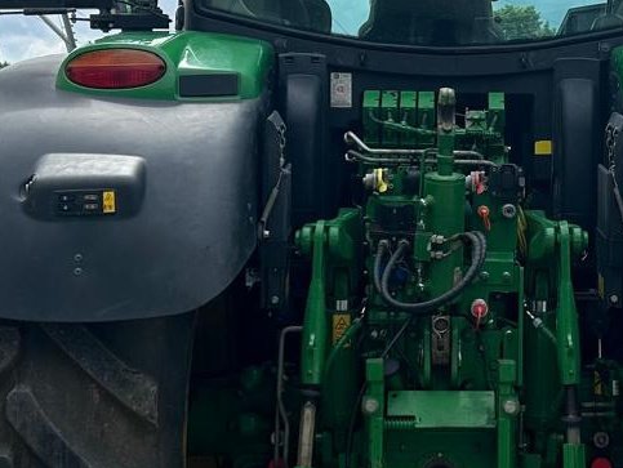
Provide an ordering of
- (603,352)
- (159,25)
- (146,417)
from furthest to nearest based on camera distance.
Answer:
(159,25), (603,352), (146,417)

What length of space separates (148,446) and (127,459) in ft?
0.19

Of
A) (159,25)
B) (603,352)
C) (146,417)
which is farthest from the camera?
(159,25)

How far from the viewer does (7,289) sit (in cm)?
331

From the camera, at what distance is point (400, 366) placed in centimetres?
376

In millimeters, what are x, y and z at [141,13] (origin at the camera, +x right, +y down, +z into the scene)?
(-577, -752, 4900)

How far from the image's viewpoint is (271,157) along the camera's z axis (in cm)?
374

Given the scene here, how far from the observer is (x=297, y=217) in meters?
4.21

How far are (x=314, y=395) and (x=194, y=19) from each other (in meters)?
1.43

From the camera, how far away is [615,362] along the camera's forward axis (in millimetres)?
4010

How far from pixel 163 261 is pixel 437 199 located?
0.79 m

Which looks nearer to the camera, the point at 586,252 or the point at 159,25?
the point at 586,252

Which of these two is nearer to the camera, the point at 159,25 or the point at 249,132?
the point at 249,132

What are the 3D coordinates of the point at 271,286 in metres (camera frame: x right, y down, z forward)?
(-0.10, 0.14, 3.77)

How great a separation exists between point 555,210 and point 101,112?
135cm

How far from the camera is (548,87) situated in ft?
14.1

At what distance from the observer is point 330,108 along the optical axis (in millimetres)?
4316

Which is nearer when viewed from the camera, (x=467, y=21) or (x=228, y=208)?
(x=228, y=208)

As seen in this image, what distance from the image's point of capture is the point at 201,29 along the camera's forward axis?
4.49m

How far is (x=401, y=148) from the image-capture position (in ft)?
13.7

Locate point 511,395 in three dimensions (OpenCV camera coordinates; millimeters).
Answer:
(504, 407, 3538)

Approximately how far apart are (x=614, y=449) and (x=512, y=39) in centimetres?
130

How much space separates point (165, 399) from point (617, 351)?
1.47 m
